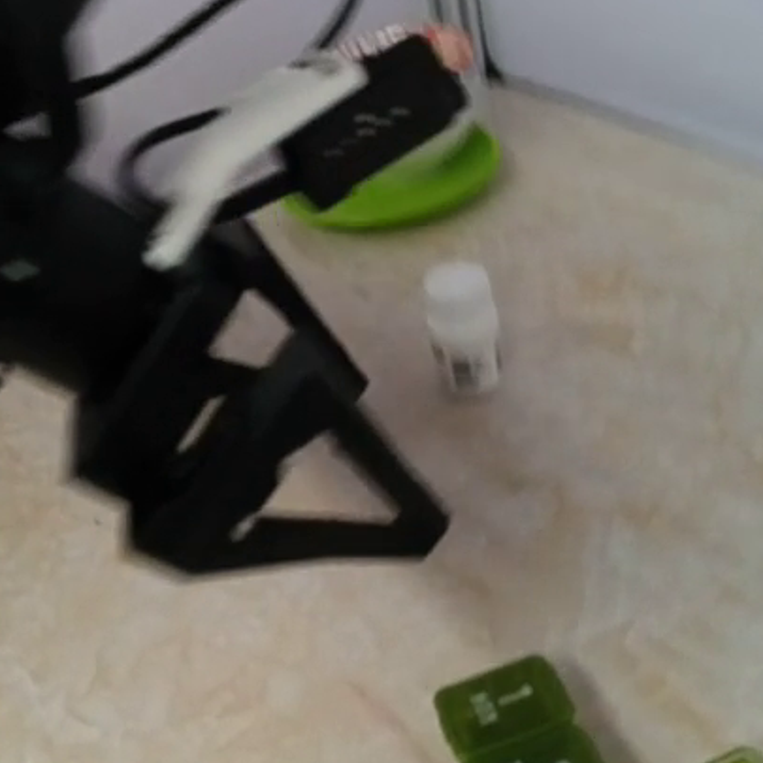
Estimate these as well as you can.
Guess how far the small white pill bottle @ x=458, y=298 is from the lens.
Around 42.1 centimeters.
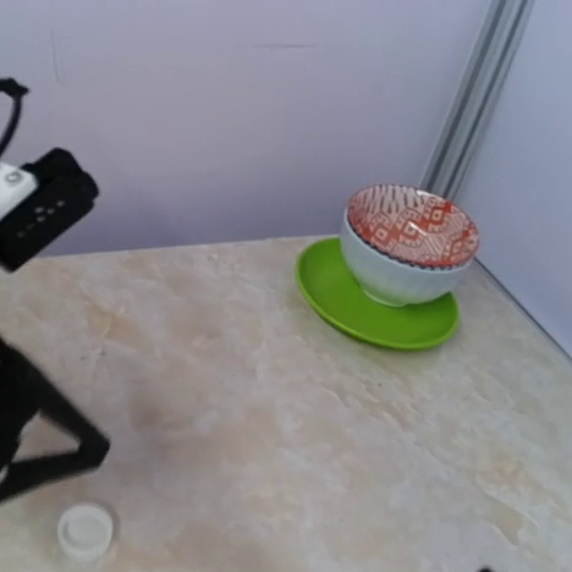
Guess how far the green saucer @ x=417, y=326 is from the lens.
Around 52.4 centimeters.
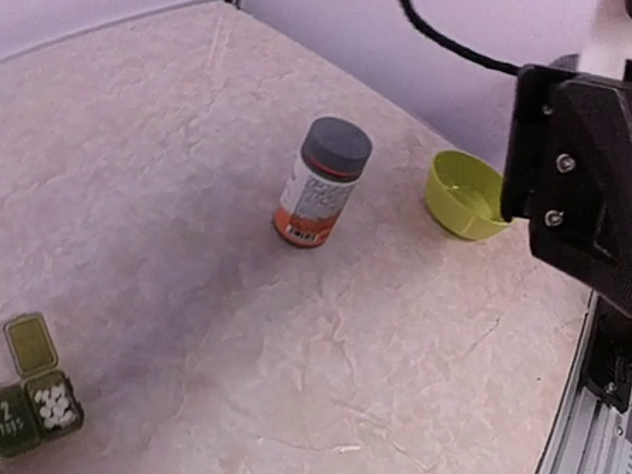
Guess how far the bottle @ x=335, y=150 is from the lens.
Around 35.8 centimeters.
